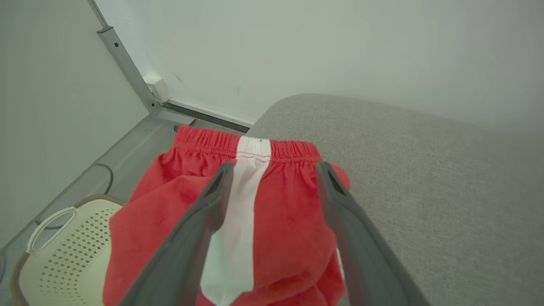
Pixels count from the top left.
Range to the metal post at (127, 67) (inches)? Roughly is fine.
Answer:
26
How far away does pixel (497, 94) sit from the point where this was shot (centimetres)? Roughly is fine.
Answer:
31
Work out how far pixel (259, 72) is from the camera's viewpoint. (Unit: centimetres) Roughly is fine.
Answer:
52
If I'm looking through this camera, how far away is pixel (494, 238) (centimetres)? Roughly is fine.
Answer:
16
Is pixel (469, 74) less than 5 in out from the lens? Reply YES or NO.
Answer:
NO
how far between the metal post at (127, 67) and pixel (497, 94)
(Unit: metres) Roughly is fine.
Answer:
0.90
